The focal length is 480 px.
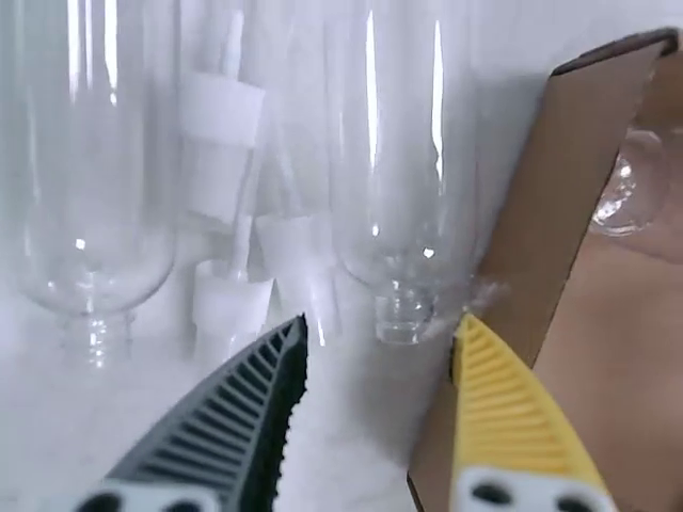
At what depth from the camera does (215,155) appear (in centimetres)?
15.8

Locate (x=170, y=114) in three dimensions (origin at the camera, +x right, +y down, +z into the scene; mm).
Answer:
(-55, -46, 156)

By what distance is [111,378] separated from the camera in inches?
6.44

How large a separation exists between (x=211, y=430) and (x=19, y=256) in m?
0.11

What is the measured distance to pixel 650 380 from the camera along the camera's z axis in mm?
200

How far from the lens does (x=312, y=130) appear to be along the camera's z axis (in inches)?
6.49

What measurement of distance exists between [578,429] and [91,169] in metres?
0.21

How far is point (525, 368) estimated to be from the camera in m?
0.11

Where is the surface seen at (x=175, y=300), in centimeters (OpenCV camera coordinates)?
(-5.6, 1.5, 16.4)

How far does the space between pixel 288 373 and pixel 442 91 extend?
0.11 m

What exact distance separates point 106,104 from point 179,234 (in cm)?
4.6

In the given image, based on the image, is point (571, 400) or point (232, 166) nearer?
point (232, 166)

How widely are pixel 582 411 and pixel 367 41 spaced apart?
0.545 ft

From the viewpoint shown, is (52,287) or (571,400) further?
(571,400)

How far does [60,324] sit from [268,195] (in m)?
0.08

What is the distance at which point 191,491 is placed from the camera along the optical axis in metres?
0.08

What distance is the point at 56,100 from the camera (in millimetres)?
151

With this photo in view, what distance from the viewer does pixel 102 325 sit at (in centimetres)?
16.1

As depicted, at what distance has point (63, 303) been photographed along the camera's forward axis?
0.16m

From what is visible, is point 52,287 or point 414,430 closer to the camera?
point 52,287

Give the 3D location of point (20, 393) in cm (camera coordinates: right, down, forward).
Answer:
(-10.6, 4.5, 15.9)
